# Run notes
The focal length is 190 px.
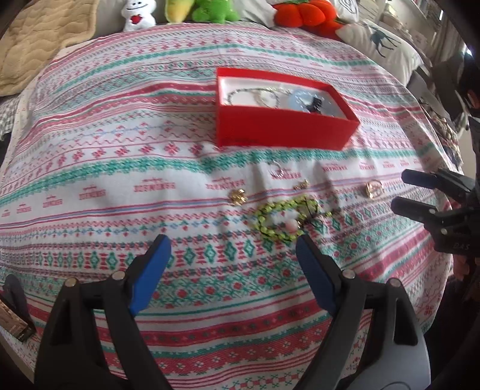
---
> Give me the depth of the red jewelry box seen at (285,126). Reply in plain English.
Roughly 0.187 m from the viewpoint.
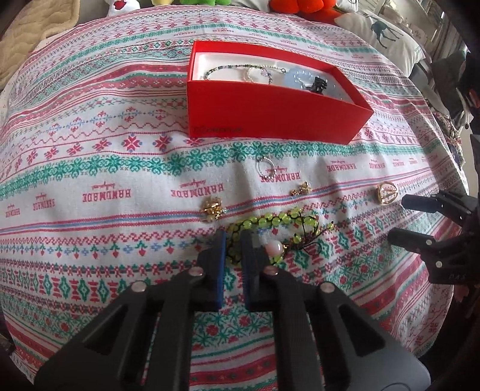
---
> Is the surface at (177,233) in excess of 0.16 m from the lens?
no
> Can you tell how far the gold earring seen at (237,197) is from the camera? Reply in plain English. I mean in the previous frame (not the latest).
Maybe 0.181 m.
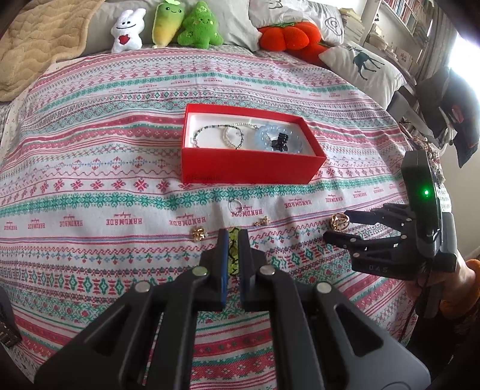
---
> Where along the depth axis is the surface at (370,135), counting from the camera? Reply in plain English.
About 0.404 m from the camera.
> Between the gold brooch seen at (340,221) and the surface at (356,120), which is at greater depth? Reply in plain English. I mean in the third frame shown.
the surface at (356,120)
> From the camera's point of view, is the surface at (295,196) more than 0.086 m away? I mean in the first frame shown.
yes
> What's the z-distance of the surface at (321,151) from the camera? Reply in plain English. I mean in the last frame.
0.222 m.
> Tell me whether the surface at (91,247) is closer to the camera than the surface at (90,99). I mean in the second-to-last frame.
yes
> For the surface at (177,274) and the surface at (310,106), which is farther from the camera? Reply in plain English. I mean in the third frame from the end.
The surface at (310,106) is further away.
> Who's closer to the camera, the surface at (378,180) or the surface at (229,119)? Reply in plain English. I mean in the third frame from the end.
The surface at (229,119) is in front.
